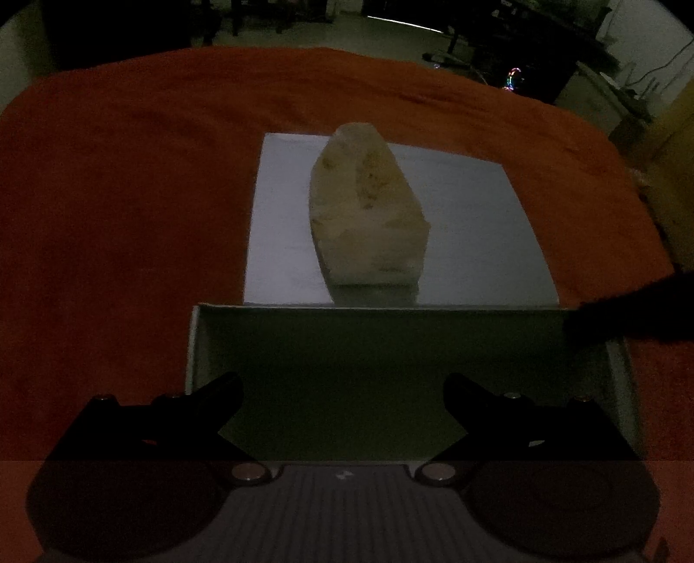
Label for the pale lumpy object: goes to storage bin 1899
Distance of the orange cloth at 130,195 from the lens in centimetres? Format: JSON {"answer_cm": 34.2}
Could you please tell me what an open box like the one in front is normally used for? It is normally used for holding or storing things.
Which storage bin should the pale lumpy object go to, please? It should go to storage bin 1899.
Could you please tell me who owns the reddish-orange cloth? I'm sorry, but the photo can't tell me who owns the cloth.
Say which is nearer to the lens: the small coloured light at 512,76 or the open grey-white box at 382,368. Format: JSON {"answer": "open grey-white box"}
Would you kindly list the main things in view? An open box, a pale lumpy object, a flat whitish sheet, a reddish-orange cloth and dark gripper parts
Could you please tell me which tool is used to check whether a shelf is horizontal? A spirit level
